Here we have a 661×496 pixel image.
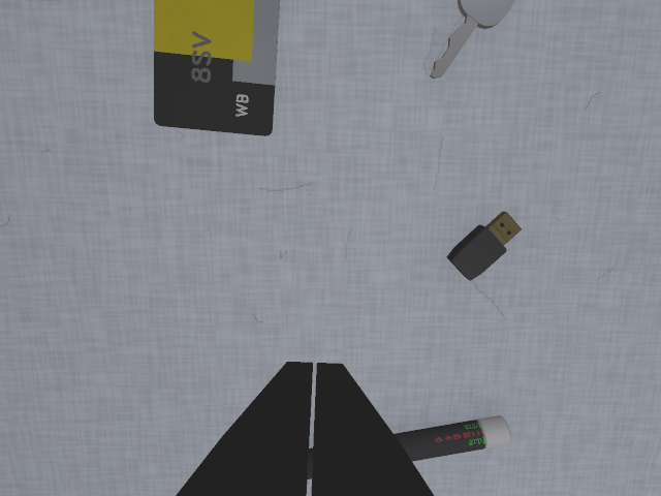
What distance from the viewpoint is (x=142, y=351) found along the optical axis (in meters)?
0.20

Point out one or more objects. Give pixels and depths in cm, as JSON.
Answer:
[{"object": "key", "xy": [473, 19], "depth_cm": 17.3}, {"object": "plug", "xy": [483, 246], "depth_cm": 18.9}, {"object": "card", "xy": [216, 64], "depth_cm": 17.7}]

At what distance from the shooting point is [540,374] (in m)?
0.21

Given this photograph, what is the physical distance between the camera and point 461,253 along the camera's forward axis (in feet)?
0.62

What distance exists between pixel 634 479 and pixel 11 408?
0.35 meters

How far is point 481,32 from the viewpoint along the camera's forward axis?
0.584ft

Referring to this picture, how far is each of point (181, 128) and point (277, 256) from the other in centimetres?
7.4

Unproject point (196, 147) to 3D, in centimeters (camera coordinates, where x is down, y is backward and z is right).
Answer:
(-4.7, -18.4, -6.2)

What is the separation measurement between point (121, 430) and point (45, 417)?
40 mm

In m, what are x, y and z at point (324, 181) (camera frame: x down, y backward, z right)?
(-0.032, -0.189, -0.003)

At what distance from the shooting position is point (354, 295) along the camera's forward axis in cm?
20.2

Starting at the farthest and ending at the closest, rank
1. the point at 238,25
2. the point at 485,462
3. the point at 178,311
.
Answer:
the point at 485,462 > the point at 178,311 > the point at 238,25

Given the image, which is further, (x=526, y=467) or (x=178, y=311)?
(x=526, y=467)

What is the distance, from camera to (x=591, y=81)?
7.23 inches

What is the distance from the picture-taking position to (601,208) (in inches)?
7.73

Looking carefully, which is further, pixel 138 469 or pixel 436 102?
pixel 138 469

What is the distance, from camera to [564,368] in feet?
0.70

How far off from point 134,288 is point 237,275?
0.169 feet
